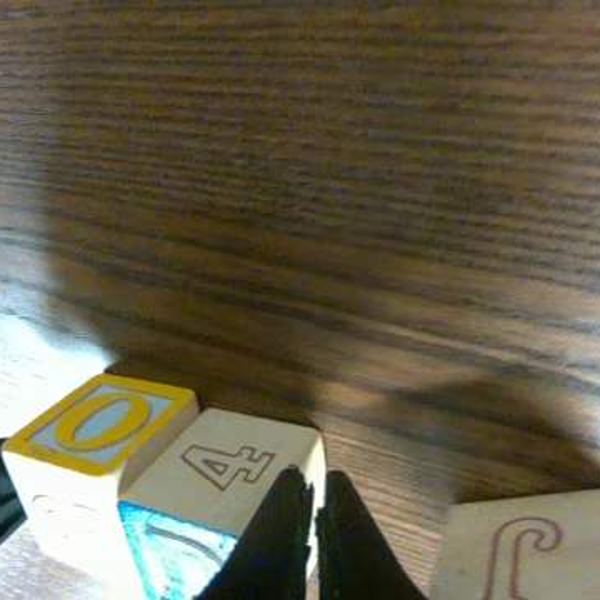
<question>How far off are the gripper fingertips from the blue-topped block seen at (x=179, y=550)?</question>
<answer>2.5 cm.</answer>
